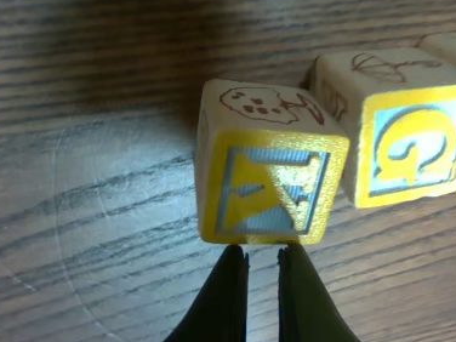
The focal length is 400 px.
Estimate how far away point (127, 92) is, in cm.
10.2
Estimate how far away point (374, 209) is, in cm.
13.6
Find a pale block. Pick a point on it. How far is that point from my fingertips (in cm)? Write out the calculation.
Where the fingertips would meet: pixel (255, 265), depth ≈ 9.5 cm
Pale block: pixel (272, 141), depth ≈ 8.2 cm
Forward = object depth − fingertip depth = 8.2 − 9.5 = -1.3 cm
Right of the fingertips ≈ 0.4 cm
Down from the fingertips ≈ -3.1 cm
Distance = √(forward² + right² + down²) = √((-1.3)² + 0.4² + (-3.1)²) = 3.4 cm
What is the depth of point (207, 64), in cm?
10.3
